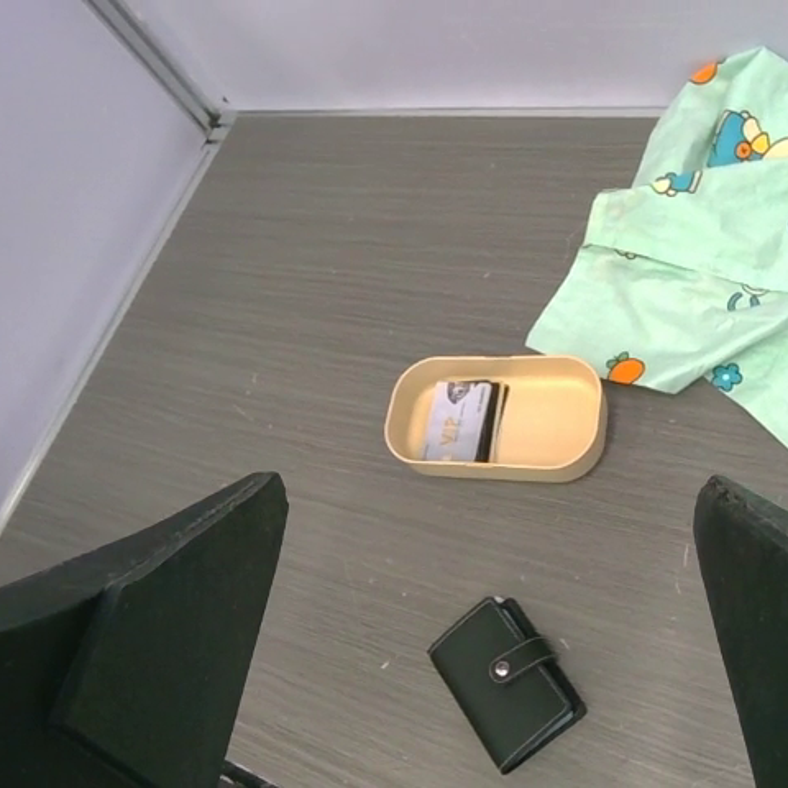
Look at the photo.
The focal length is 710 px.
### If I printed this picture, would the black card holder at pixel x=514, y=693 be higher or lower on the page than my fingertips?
lower

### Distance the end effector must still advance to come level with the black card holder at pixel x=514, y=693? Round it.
about 3 inches

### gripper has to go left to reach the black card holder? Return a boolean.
false

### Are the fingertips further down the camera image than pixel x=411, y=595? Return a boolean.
false

